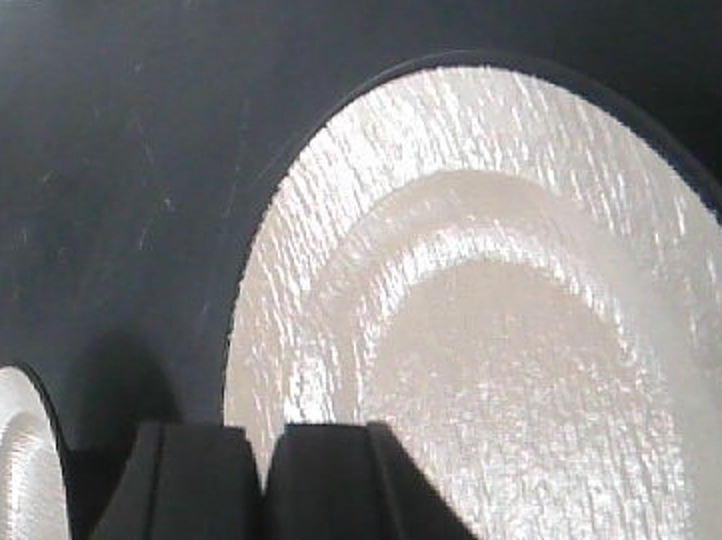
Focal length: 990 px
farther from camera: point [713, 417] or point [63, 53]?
Point [63, 53] is further away.
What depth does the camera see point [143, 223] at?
Roughly 53.3cm.
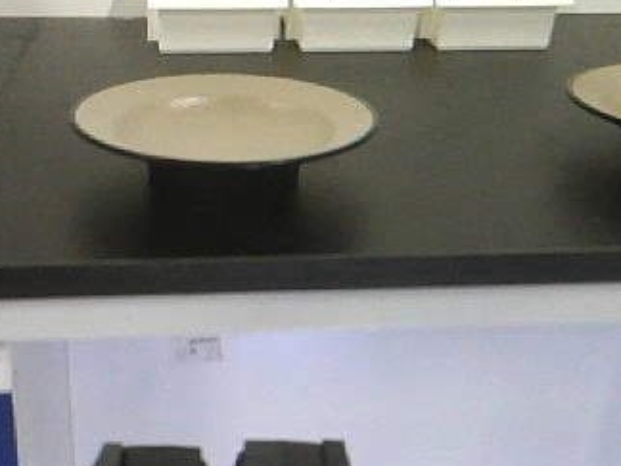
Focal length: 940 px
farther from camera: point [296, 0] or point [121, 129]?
Point [296, 0] is further away.
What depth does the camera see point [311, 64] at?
Roughly 104.2cm.
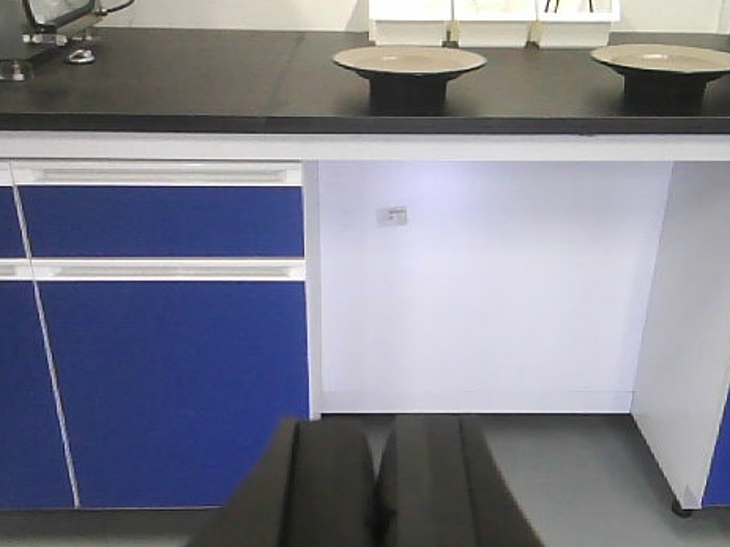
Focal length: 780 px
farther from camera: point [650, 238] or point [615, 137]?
Point [650, 238] is further away.
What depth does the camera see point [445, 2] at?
Roughly 149.6cm.
